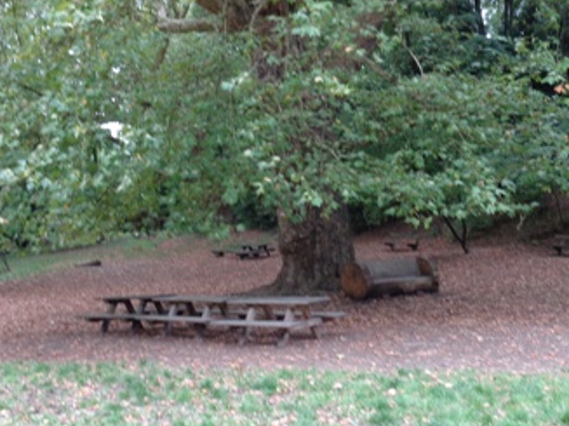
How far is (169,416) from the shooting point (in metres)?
6.65

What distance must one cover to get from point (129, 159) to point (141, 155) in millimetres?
233

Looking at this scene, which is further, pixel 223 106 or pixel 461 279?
pixel 461 279

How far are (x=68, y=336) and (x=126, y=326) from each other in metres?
1.10

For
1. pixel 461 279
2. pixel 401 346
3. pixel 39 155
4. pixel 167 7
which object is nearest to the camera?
pixel 39 155

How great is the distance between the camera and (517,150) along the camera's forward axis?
12.1 m

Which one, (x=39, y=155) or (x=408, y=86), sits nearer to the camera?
(x=39, y=155)

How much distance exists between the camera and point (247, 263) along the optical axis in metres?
22.2

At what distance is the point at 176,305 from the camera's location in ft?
39.0

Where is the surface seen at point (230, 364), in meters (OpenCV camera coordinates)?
(-0.56, 1.58, 9.20)

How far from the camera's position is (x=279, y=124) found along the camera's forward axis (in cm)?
986

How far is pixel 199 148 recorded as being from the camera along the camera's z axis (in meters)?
9.99

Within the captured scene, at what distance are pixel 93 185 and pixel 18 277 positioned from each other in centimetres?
1563

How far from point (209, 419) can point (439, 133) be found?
22.3 ft

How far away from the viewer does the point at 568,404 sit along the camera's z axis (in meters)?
6.48

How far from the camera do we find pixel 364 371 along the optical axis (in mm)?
8472

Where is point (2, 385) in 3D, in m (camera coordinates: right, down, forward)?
(-2.62, 1.60, 8.32)

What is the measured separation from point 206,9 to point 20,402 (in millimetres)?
6341

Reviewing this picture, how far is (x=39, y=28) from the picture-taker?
384 inches

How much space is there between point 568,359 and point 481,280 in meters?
7.87

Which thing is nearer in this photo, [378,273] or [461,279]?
[378,273]

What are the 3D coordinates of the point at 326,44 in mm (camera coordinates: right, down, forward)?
(469, -1894, 9711)

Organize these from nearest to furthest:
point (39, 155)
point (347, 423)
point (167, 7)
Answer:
point (347, 423) → point (39, 155) → point (167, 7)
